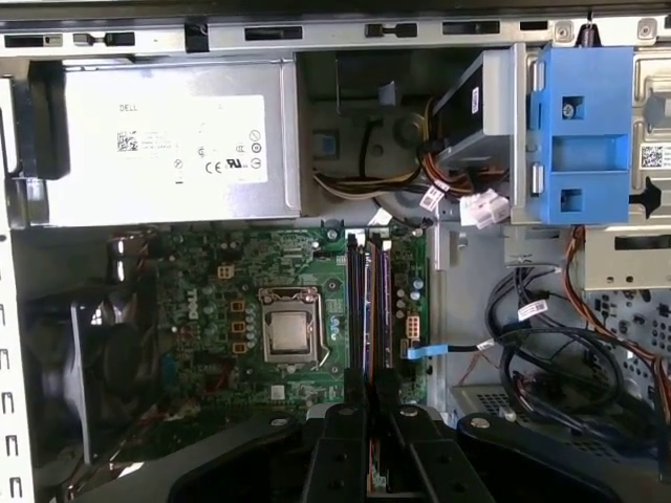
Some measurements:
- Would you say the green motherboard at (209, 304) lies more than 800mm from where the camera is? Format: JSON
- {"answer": false}
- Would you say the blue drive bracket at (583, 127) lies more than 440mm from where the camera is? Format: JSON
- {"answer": false}
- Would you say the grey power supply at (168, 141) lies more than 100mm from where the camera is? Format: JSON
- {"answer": true}
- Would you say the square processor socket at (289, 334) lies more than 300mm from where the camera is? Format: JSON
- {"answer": true}
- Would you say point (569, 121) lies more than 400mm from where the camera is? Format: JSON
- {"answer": false}
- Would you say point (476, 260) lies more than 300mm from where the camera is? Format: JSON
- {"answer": true}
